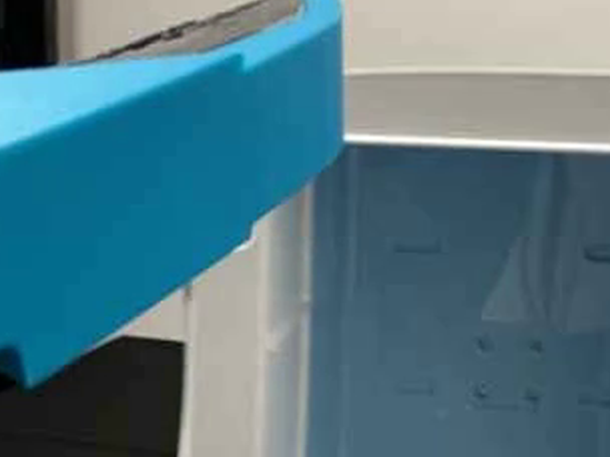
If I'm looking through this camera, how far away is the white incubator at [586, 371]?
51.0 cm
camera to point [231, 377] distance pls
32.2 cm
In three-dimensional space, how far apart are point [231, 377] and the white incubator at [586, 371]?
27.1 cm
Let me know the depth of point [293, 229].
36.1 cm
